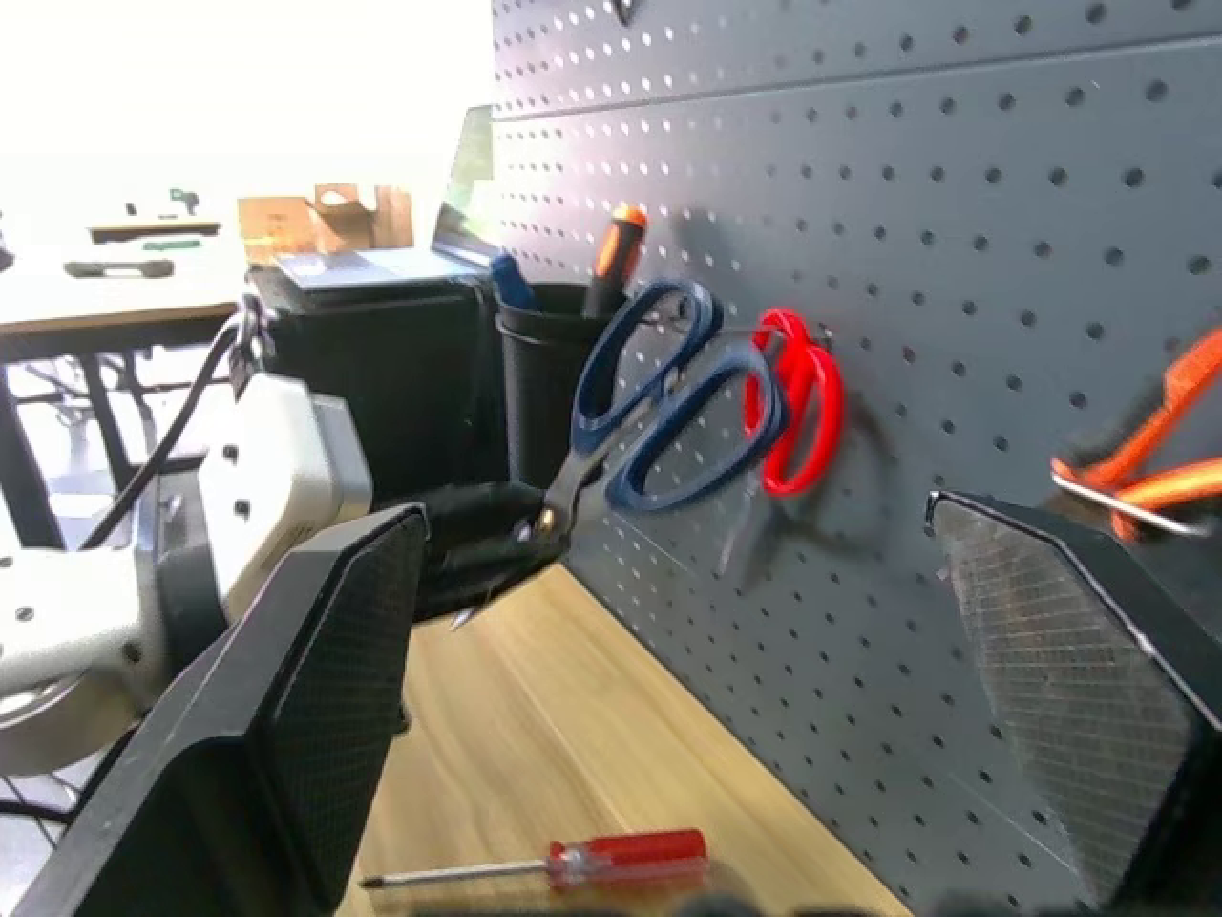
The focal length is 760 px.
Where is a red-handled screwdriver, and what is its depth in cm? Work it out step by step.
Position in the image: (669, 854)
Edges: (363, 880), (707, 853)
Size in pixels = √((707 - 363)² + (880 - 853)²) = 345 px
Actual size ≈ 17.9 cm
Depth = focal length × actual size / size in pixels = 760 × 17.9 / 345 = 39.4 cm
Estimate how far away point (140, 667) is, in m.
0.221
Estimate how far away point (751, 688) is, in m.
0.456
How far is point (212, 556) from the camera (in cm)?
23.3
